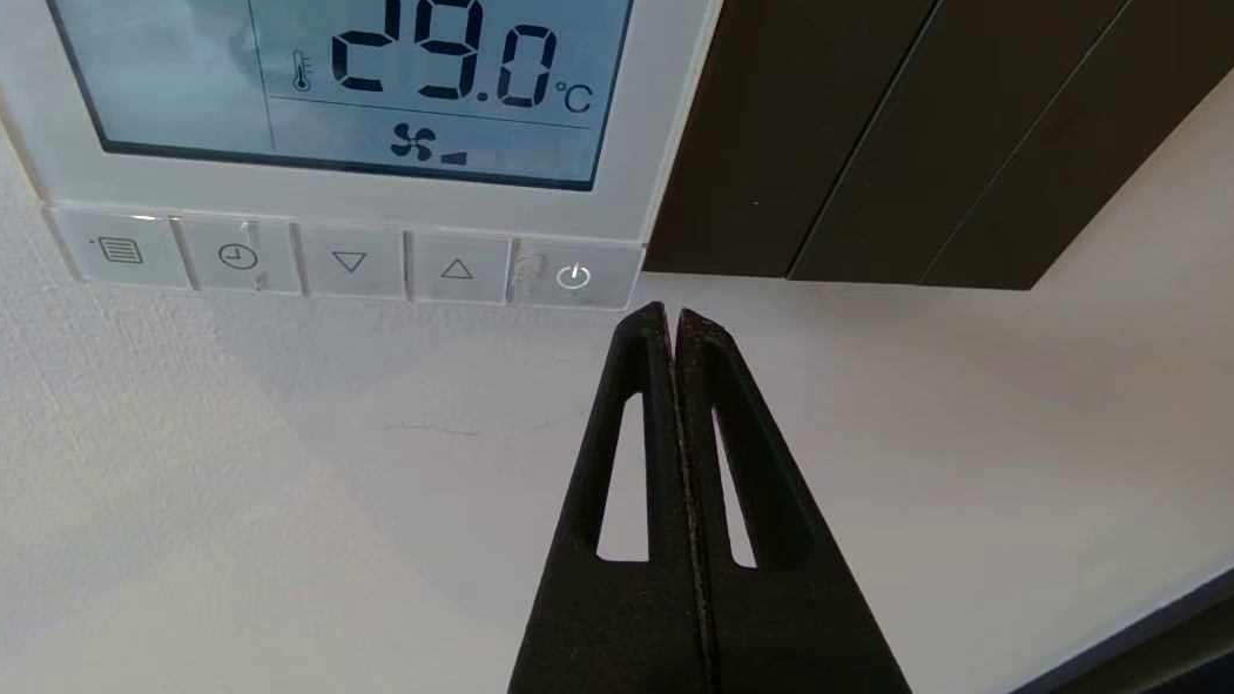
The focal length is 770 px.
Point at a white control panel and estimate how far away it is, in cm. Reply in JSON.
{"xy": [680, 78], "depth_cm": 9.7}
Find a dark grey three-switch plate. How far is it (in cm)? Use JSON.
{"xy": [912, 100], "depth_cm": 11.1}
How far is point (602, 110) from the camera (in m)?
0.10
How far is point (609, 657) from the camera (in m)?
0.08
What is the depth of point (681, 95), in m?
0.10
